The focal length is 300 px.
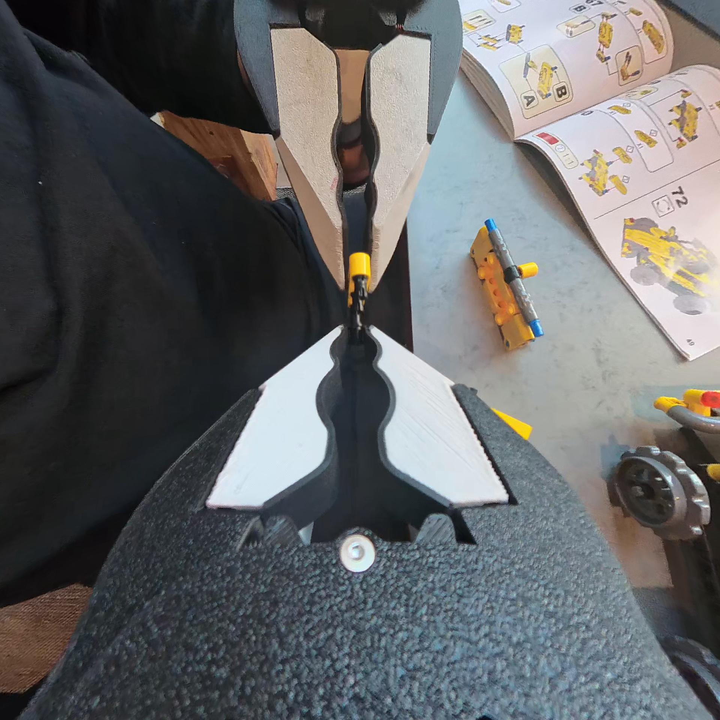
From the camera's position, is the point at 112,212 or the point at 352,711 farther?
the point at 112,212

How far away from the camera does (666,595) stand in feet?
0.488

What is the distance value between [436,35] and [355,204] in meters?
0.110

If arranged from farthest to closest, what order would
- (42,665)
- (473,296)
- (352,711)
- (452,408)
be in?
1. (42,665)
2. (473,296)
3. (452,408)
4. (352,711)

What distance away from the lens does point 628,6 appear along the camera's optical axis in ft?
0.703

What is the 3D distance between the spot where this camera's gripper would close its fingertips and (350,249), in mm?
95

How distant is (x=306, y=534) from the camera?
0.097 m

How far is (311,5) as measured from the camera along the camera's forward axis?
11.9cm

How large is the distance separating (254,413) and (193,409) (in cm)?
10.2

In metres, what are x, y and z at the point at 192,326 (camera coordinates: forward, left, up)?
(0.161, 0.089, 0.018)

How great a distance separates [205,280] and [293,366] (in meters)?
0.102

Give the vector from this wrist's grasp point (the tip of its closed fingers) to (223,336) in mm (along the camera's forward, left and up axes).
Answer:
(23, 79, -1)

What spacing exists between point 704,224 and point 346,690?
29.8 centimetres

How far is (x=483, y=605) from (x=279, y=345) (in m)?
0.186

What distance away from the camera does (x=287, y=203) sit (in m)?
0.351

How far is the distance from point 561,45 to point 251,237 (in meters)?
0.257

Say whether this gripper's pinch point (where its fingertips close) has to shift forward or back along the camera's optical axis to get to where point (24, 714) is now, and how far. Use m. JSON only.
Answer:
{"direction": "back", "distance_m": 0.113}

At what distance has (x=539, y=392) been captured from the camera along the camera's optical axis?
17.6 cm

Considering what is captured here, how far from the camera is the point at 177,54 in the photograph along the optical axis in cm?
22.2

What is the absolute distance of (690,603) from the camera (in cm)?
14.7

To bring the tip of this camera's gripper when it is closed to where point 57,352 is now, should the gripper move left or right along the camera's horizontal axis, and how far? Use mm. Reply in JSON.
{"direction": "left", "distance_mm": 123}

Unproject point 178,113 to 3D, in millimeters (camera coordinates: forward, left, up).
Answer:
(273, 164, 222)

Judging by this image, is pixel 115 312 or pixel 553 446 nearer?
pixel 115 312

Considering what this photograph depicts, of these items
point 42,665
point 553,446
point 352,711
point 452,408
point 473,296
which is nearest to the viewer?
point 352,711

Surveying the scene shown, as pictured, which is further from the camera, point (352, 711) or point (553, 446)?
point (553, 446)

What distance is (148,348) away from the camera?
14.6 centimetres

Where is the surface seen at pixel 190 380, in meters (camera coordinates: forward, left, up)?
(0.162, 0.091, -0.011)
